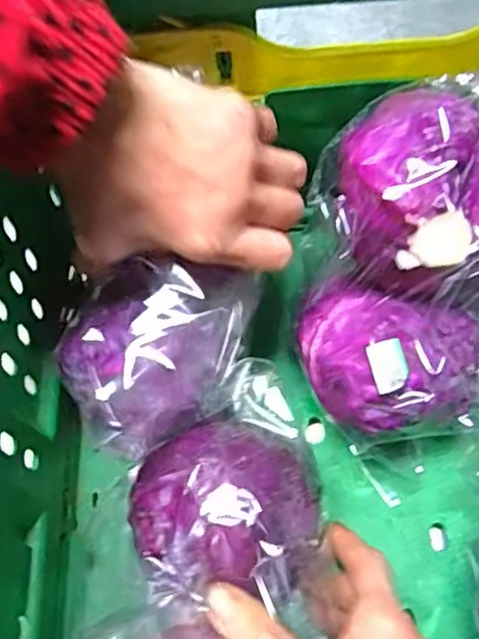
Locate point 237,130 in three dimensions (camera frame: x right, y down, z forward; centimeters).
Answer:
(-0.1, -8.4, 29.8)

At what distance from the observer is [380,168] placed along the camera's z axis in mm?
320

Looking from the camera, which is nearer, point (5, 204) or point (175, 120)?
point (175, 120)

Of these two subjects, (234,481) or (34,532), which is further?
(34,532)

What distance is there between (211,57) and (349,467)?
253mm

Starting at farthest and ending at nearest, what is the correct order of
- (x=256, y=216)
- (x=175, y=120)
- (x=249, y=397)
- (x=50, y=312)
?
(x=50, y=312) > (x=249, y=397) > (x=256, y=216) > (x=175, y=120)

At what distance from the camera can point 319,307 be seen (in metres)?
0.37

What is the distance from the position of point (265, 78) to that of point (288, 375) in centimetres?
19.1

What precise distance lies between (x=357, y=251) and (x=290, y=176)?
0.05 metres

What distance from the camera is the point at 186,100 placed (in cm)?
29.1

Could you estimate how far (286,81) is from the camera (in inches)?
14.03

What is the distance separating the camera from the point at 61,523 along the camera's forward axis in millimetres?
377

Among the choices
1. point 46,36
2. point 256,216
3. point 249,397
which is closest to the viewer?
point 46,36

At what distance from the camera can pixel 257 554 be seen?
30.7cm

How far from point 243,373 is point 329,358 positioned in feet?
0.16

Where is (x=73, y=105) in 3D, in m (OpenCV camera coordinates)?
(-0.059, -0.077, 0.239)

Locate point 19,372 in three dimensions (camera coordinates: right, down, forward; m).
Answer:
(-0.119, 0.029, 0.357)

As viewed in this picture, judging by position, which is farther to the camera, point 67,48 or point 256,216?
point 256,216

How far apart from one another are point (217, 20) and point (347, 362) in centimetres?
18.2

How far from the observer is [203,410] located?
35.5 centimetres

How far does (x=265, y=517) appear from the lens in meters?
0.31

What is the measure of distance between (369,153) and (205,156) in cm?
8.6

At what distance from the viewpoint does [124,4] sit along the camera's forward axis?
0.31 m
